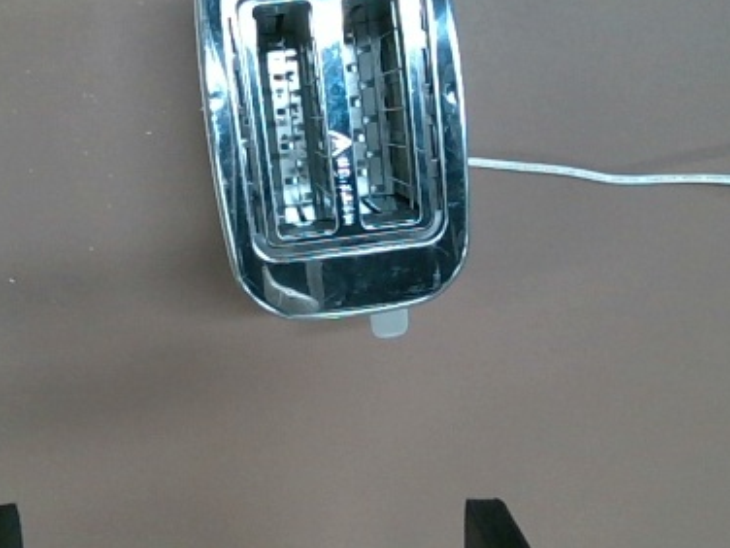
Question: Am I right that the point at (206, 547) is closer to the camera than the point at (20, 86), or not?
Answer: No

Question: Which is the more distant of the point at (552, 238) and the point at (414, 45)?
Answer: The point at (552, 238)

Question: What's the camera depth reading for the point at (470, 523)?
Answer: Approximately 6.1 inches

